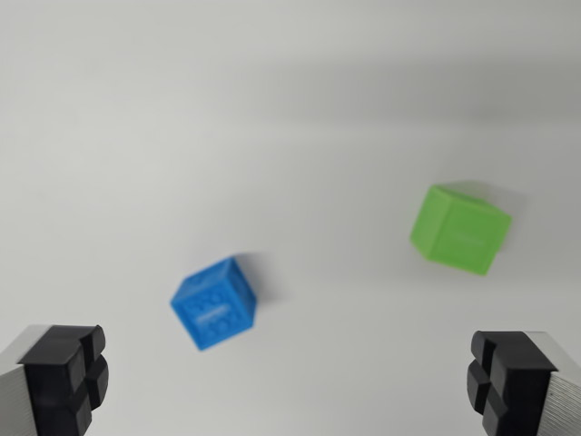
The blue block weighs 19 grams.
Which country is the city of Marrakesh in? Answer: Morocco
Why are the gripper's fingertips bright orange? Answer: They aren't orange; they're black.
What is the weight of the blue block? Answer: The blue block weighs 19 grams.
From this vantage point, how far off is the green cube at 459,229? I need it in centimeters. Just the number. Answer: 37.5
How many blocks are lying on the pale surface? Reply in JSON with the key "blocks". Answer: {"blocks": 2}
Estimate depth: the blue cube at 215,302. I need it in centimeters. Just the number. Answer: 39.3
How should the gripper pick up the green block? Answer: Turn the gripper to line up with two opposite sides of the block, then close gently.
